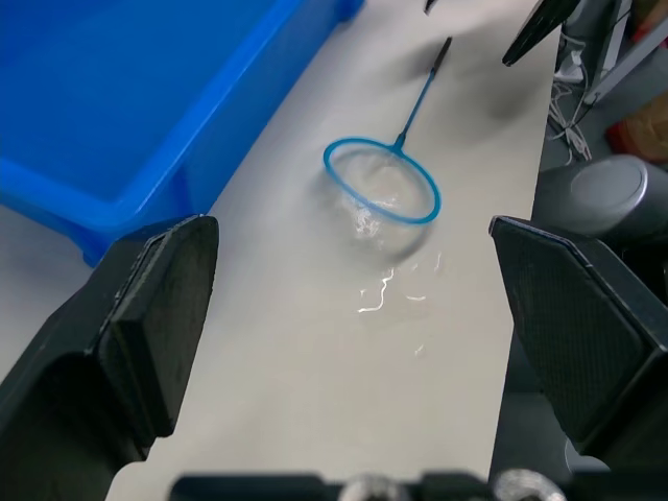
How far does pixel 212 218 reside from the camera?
0.095 m

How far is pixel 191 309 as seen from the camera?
0.078m

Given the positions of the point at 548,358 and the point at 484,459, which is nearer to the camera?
the point at 548,358

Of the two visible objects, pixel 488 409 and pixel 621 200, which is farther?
pixel 621 200

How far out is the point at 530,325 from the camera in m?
0.081

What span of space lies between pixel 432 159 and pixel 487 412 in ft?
0.533

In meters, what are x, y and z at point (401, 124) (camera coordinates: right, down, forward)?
(0.050, -0.091, 0.293)

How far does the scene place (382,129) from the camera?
28.8cm

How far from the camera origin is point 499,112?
1.020 ft

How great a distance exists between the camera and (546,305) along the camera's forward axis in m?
0.075

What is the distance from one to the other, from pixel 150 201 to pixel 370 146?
0.554 feet

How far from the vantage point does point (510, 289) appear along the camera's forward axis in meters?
0.090

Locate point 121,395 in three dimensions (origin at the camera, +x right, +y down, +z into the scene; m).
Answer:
(-0.030, 0.020, 0.058)

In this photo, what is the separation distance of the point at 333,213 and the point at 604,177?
283 millimetres

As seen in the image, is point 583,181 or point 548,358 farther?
point 583,181

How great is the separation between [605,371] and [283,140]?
0.236m

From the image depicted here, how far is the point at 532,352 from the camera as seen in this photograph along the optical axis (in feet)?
0.266
